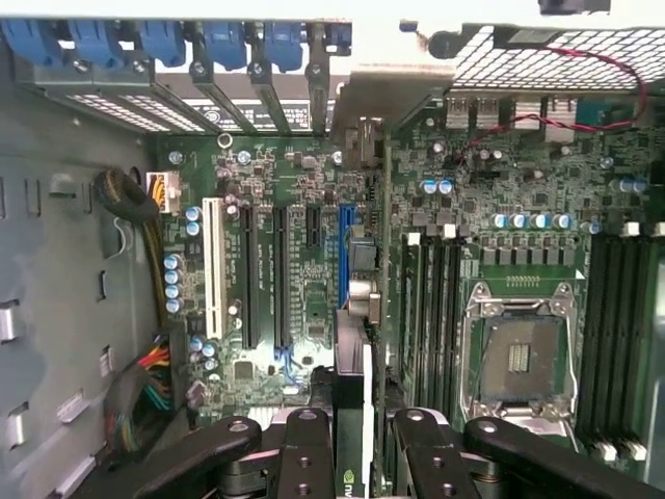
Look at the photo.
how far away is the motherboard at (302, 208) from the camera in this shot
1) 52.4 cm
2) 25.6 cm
2) 25.6 cm
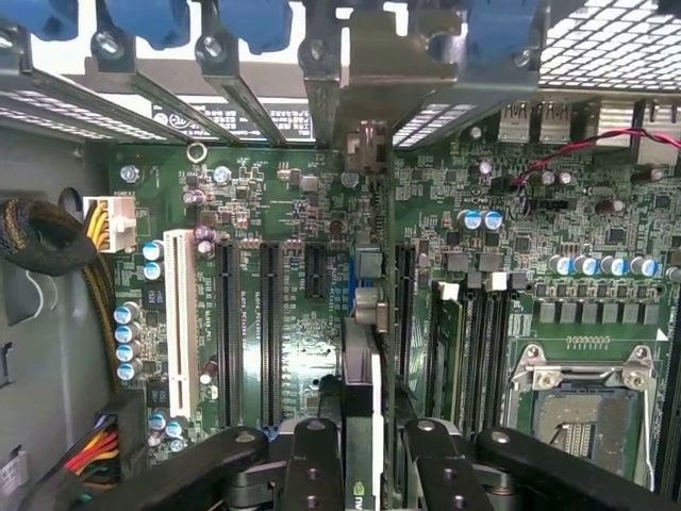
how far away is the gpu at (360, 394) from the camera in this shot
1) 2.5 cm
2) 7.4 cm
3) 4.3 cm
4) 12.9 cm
4) 12.9 cm
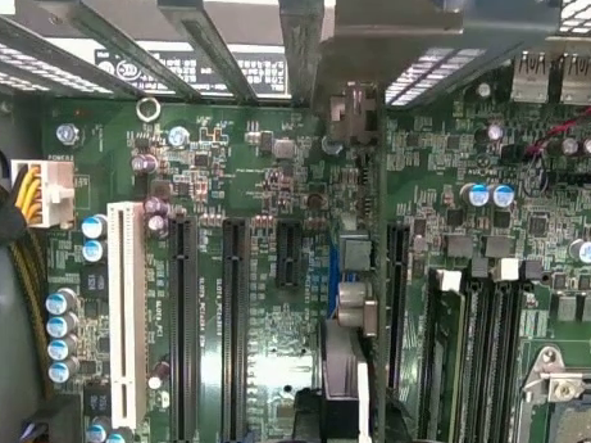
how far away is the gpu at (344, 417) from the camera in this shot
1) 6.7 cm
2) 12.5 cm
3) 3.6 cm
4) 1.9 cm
2) 12.5 cm
